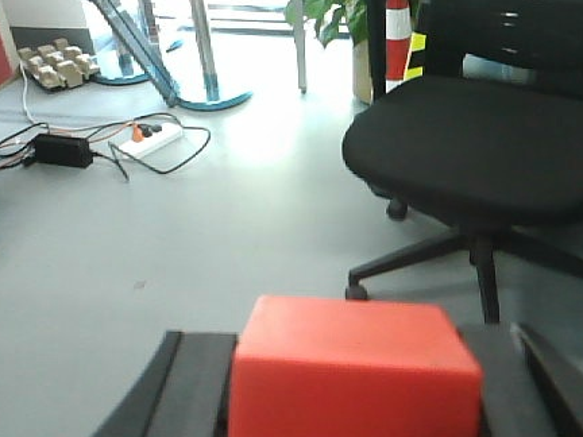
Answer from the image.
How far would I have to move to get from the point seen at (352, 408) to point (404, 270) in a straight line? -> Around 1.56 m.
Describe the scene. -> An indoor space with a pale grey floor is seen from a gripper camera, with a red block-like object at the bottom of the view. A black swivel chair stands on the right, and cables with a white power strip lie on the floor to the left. Metal legs, a pile of beige blocky objects and a green plant are in the background.
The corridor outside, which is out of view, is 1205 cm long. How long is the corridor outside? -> 1205 cm
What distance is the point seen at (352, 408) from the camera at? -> Around 0.09 m.
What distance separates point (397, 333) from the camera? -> Around 0.09 m.
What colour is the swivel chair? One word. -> Black
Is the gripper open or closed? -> The gripper appears to be closed around a red block-like object.
